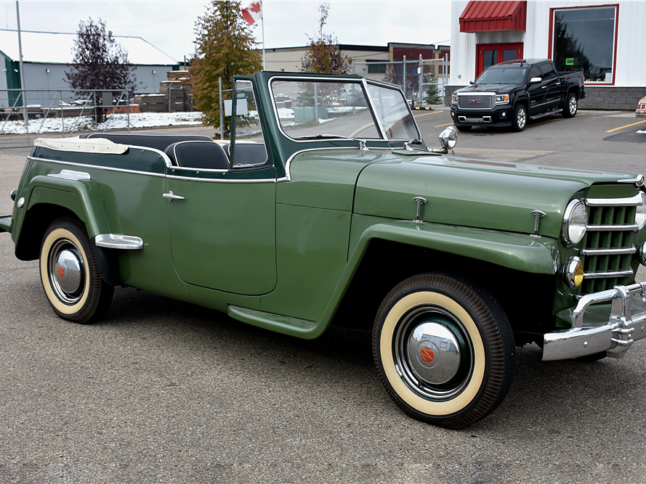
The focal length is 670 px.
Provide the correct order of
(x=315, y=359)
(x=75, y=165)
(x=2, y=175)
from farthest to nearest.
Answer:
(x=2, y=175) > (x=75, y=165) > (x=315, y=359)

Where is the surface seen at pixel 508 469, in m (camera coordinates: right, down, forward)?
(0.79, 0.97, 2.83)

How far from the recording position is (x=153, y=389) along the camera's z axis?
3667 mm

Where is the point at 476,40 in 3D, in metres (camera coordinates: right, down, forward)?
(5.40, -7.09, 23.43)

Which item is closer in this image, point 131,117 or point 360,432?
point 360,432

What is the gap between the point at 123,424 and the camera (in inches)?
128

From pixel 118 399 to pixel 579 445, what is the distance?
2.31 m

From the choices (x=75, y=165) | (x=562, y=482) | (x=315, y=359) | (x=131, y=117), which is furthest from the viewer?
(x=131, y=117)

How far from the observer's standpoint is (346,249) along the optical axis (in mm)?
3430

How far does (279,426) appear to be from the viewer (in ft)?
10.6

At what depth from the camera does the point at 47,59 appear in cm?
4824

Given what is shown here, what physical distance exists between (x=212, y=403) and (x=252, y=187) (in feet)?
3.97

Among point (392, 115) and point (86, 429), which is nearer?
point (86, 429)

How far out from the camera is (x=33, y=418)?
3.33m

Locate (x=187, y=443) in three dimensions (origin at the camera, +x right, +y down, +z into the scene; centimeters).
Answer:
(-63, 93, 308)

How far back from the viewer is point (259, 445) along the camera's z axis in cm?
305

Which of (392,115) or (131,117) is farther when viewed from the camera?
(131,117)

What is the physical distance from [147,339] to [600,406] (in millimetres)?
2826

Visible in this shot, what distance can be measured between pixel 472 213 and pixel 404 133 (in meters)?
1.53

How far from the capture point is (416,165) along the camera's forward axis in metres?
3.50

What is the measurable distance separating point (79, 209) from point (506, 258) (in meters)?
3.05

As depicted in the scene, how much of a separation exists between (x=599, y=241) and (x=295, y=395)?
5.74ft

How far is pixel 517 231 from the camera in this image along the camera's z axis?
2.97 m
